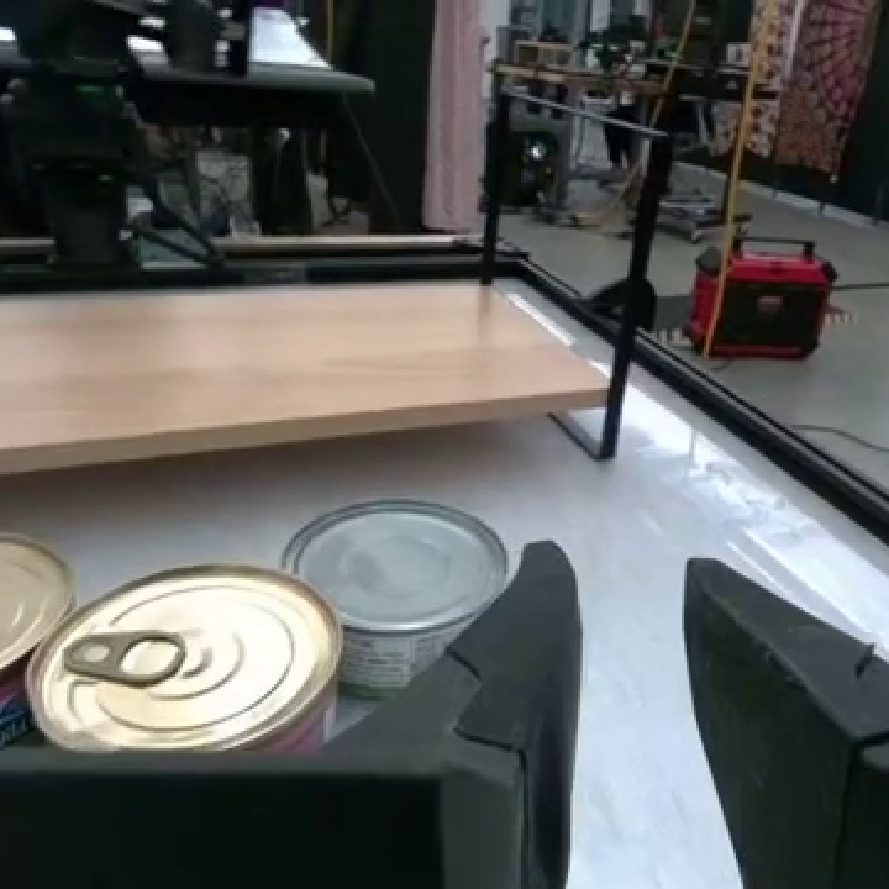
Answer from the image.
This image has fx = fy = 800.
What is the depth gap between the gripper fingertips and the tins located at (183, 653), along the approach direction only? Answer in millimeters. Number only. 100
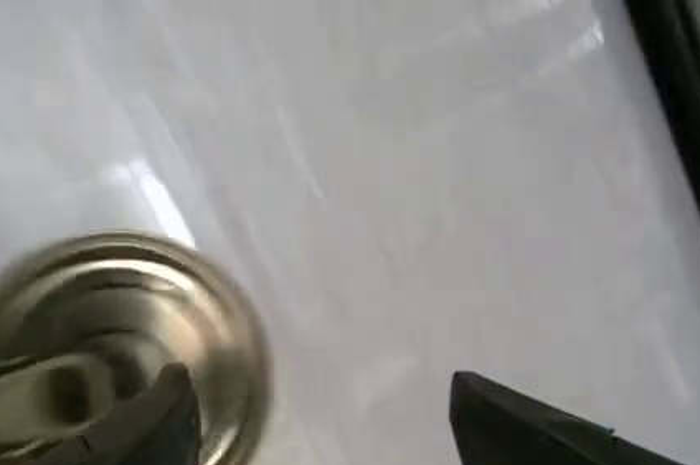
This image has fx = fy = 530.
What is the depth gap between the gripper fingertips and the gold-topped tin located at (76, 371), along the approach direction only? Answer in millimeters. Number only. 68
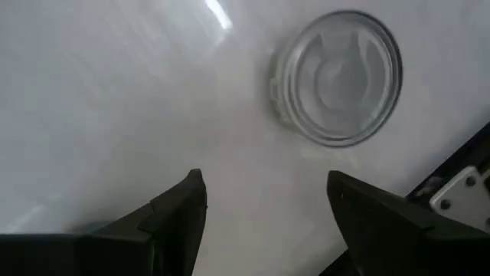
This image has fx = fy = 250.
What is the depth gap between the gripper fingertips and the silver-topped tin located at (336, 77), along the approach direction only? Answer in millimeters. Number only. 75
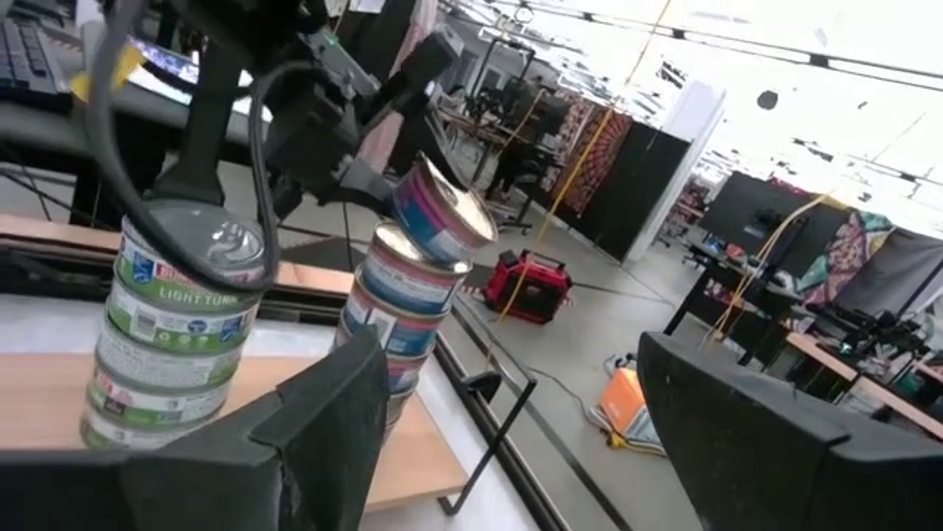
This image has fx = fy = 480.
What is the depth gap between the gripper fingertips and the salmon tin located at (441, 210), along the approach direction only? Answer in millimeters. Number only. 248
